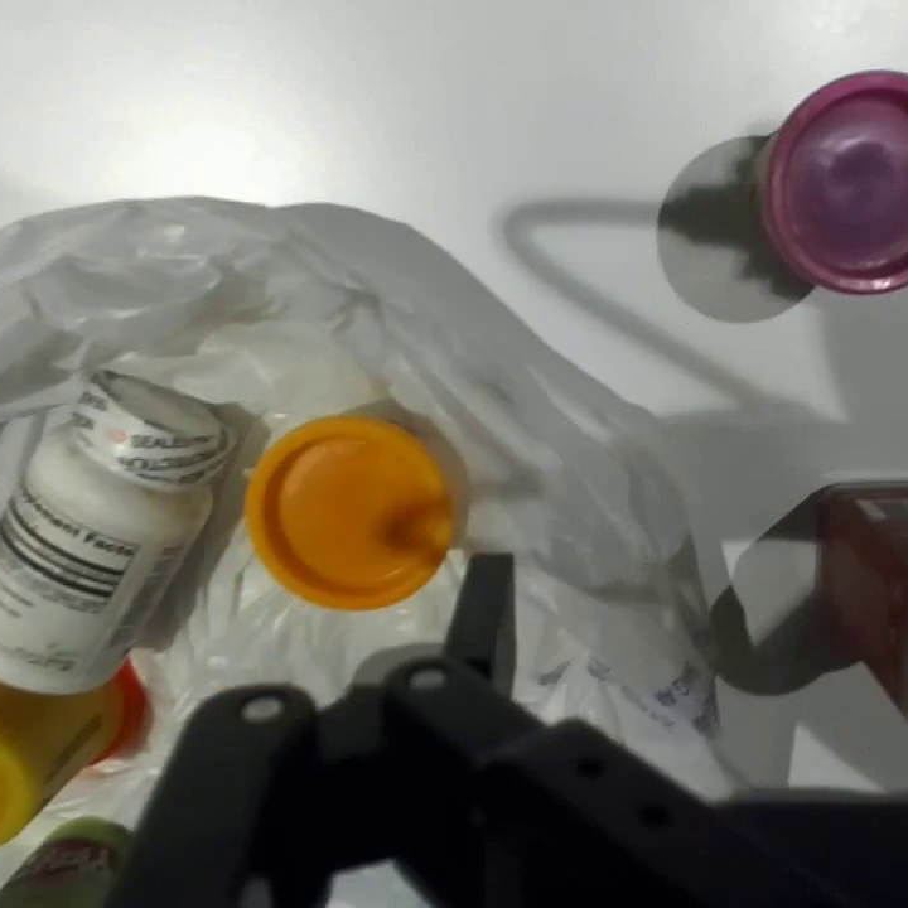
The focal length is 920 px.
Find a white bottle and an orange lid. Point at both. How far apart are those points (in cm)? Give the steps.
White bottle: at (109, 508), depth ≈ 23.7 cm
Orange lid: at (349, 508), depth ≈ 23.4 cm
Gap across the image ≈ 6.2 cm
Depth gap = 23.7 - 23.4 = 0.3 cm
Distance = √(gap across the image² + depth gap²) = √(6.2² + 0.3²) = 6.2 cm
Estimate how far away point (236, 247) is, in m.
0.205
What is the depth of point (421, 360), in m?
0.218
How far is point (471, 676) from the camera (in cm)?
11.7
